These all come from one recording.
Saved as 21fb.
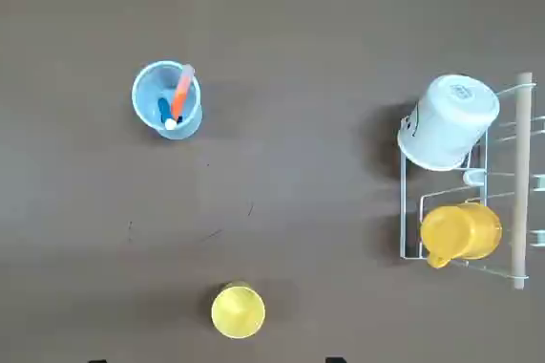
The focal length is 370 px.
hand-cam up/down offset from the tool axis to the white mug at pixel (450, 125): Up: 146 mm.
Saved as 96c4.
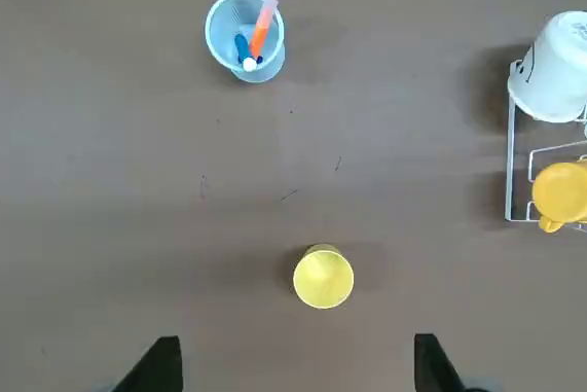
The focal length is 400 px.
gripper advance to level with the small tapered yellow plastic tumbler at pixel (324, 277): 366 mm.
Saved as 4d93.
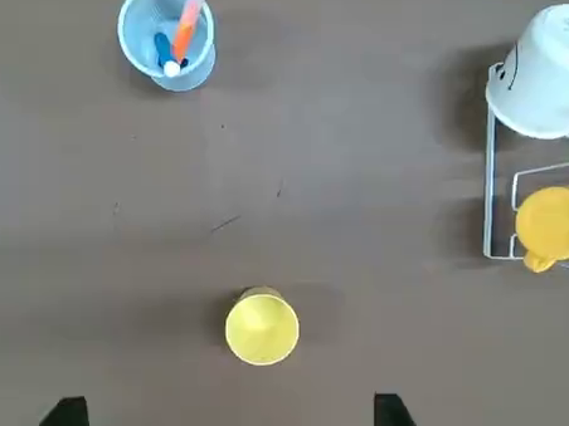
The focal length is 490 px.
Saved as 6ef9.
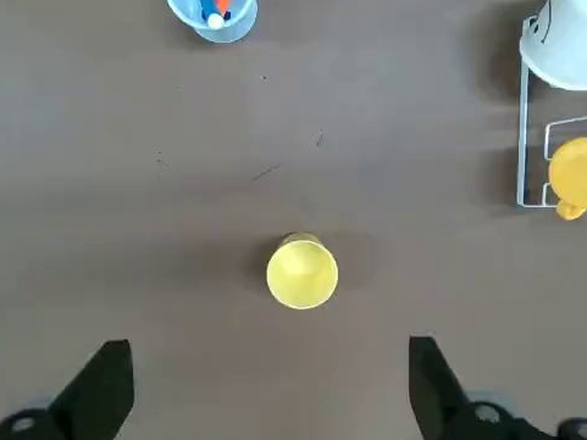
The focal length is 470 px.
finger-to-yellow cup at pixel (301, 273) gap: 382 mm.
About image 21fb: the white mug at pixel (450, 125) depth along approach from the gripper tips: 301 mm.
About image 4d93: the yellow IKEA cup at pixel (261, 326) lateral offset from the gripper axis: Right: 6 mm.
